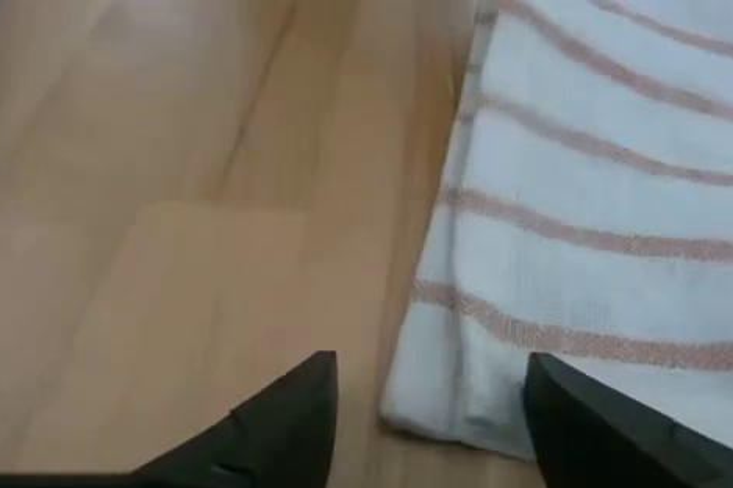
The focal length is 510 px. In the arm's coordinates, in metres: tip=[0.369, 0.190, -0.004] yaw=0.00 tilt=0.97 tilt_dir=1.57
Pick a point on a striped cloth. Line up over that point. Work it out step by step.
Striped cloth: pixel (655, 247)
Going straight down, the gripper lands at: (435, 380)
Error right in the picture ≈ 0.064 m
Error up in the picture ≈ 0.040 m
Picture right, in the arm's axes = (cos(yaw), sin(yaw)) = (cos(0.00), sin(0.00)) = (1.000, 0.000)
Picture up, in the arm's axes = (-sin(yaw), cos(yaw)) = (0.000, 1.000)
Move = error right × picture right + error up × picture up = 0.064 × (1.000, 0.000) + 0.040 × (0.000, 1.000) = (0.064, 0.040) m
Goal = tip + move = (0.369, 0.190) + (0.064, 0.040) = (0.433, 0.230) m
Distance to move = √(0.064² + 0.040²) = 0.075 m
Lined up before moving (within 0.02 m)? 0.075 ≥ 0.02, so no
